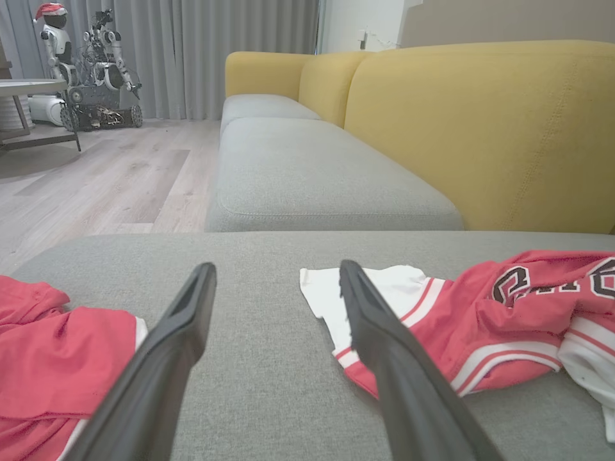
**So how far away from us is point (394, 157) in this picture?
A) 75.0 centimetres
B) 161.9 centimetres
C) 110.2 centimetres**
C)

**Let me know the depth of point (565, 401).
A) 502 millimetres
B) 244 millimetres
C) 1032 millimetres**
B)

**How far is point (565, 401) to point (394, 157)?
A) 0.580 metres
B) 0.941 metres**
B)

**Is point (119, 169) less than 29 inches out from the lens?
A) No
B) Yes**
A)

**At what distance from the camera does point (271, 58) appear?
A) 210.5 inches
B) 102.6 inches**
B)

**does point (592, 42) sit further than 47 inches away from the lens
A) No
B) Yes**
A)

